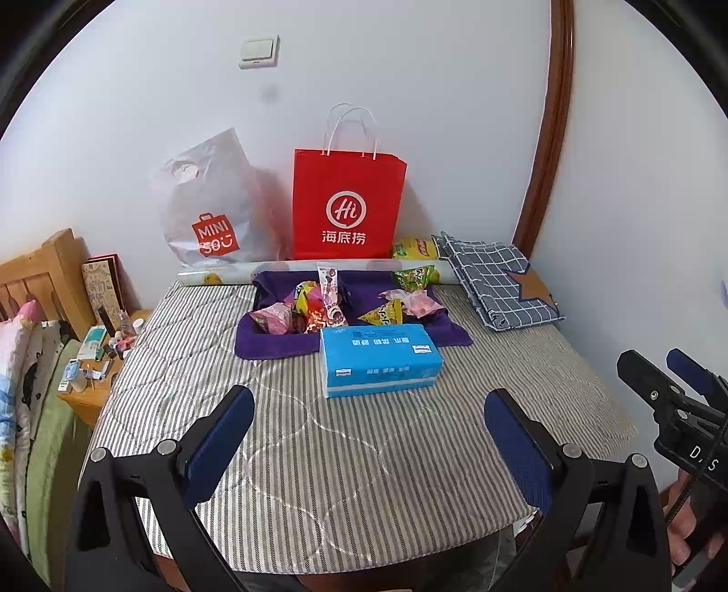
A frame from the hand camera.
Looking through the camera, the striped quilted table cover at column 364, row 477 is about 0.27 m away.
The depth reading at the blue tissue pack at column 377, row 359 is 0.35 m.
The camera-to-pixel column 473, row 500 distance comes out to 0.25 m.
